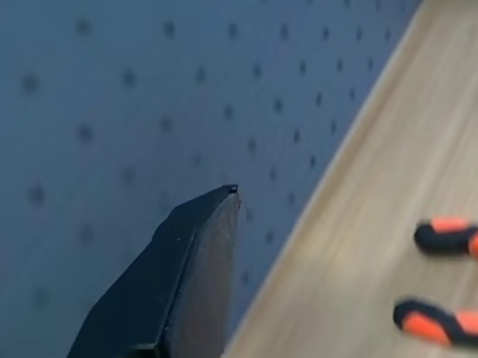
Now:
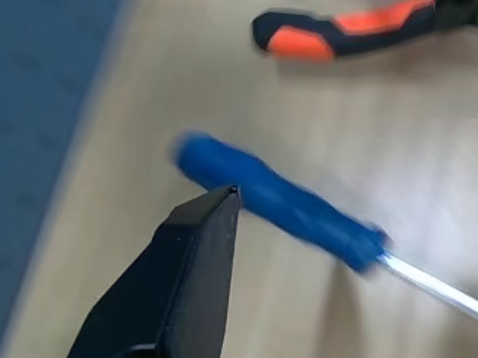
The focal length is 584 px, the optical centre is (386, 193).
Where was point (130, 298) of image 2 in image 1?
on the gripper
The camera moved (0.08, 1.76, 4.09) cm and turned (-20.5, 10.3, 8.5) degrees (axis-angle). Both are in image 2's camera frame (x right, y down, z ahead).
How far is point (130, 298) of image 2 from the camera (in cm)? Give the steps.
Same point in image 1: it moves with the camera, so can't triangulate
Depth by eye ~ 8.6 cm
